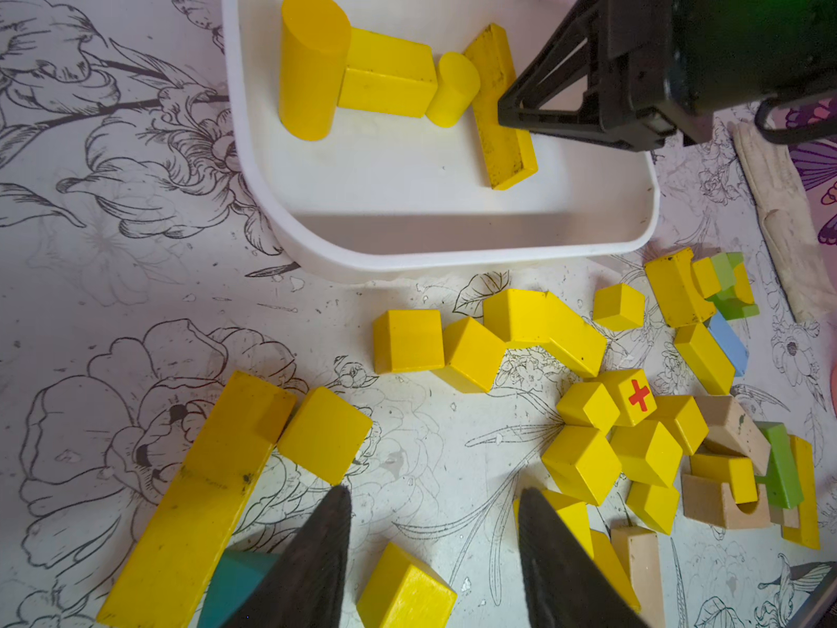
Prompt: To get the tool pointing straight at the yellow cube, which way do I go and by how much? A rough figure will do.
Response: 1 cm to the left; 9 cm down

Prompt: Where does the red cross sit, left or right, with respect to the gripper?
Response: right

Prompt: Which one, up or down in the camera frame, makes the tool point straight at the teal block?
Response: down

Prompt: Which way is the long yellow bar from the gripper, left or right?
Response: left

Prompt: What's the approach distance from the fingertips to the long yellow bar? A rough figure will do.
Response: roughly 3 cm

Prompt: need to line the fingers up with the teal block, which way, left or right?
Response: left

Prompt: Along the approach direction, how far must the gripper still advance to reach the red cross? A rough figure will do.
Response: roughly 12 cm

